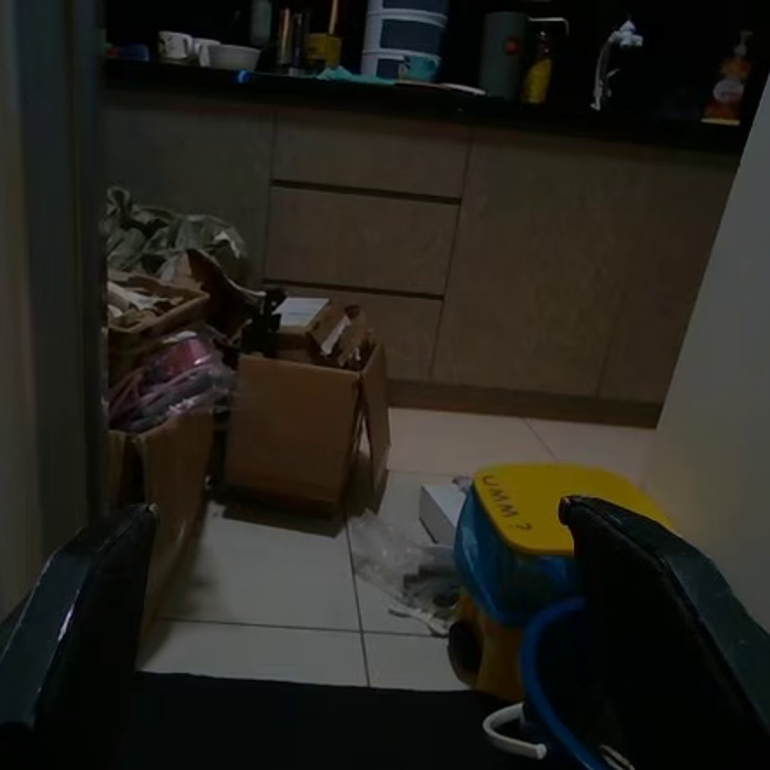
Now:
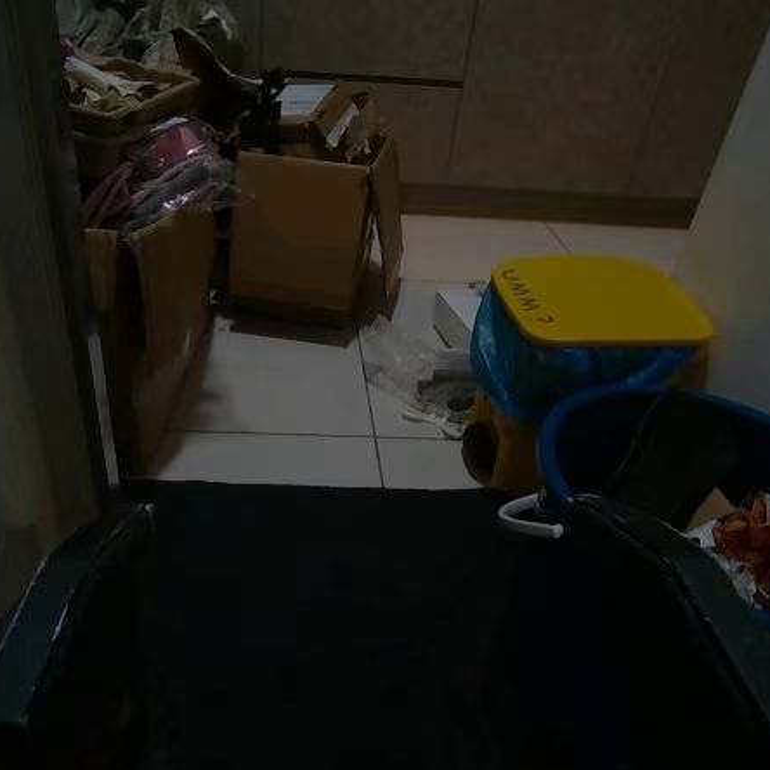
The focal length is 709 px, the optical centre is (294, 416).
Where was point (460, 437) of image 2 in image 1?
[446, 635]
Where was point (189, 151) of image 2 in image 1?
[197, 361]
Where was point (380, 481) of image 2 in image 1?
[366, 679]
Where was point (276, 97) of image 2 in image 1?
[276, 310]
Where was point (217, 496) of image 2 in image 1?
[203, 690]
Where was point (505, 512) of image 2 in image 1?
[490, 724]
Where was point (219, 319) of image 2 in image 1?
[212, 505]
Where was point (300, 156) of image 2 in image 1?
[297, 361]
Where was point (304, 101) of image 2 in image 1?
[301, 313]
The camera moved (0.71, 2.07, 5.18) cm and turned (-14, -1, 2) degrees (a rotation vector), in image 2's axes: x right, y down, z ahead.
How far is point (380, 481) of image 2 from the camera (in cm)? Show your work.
In image 1: (366, 679)
Lens distortion: small
Corrected for the turn = (366, 679) rotated by (14, 1, -2) degrees = (380, 493)
Shift in y = 493 - 481 = 12 px
Pixels from centre = 493 - 416 = 77 px
Depth = (focal length · move down - pixels from centre · move ahead) / shift = (709 · 2.07 - 77 · 5.18) / 12 = (1467.63 - 398.86) / 12 = 1068.77 / 12 = 89.1 cm
